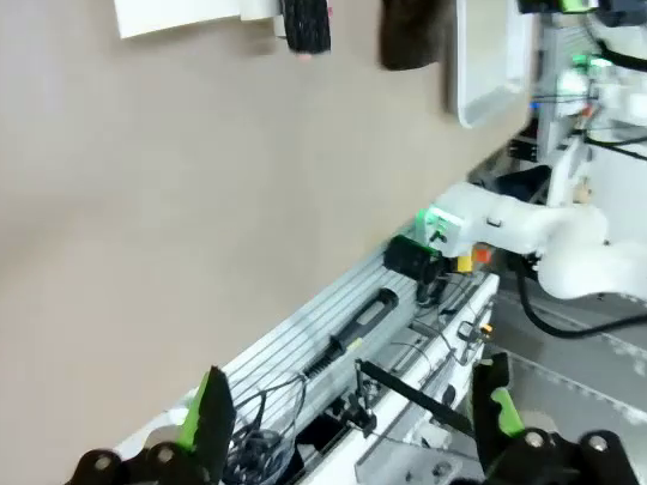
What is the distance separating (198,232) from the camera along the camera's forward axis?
362mm

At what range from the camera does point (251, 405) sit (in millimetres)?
732

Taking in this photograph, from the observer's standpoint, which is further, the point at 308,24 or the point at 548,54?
the point at 548,54

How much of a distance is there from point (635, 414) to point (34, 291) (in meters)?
3.67

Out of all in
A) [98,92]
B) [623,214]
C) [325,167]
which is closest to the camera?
[98,92]

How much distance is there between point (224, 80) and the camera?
0.33 m

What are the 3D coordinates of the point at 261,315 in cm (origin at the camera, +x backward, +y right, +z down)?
(-46.4, -6.7, 7.9)

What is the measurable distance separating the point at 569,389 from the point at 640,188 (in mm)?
1696

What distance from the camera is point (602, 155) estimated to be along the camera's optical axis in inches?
116.02

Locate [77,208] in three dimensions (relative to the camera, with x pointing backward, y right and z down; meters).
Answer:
(-0.272, -0.173, -0.023)

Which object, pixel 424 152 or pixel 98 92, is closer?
pixel 98 92

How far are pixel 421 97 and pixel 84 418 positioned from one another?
53.5 centimetres

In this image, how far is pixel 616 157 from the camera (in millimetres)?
2863

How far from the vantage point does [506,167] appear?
2382 mm

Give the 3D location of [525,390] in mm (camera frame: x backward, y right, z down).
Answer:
(-2984, 1562, 1151)

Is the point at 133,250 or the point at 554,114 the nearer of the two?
the point at 133,250

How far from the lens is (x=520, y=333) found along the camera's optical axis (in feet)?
11.18

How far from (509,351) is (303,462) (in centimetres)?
293.8

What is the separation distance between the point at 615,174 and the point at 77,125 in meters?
3.72

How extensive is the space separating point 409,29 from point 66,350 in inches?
18.21

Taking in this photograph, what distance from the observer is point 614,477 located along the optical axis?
0.220 ft

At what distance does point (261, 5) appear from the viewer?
0.23m

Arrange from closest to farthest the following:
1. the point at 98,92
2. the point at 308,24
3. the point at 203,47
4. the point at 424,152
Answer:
the point at 308,24 < the point at 98,92 < the point at 203,47 < the point at 424,152
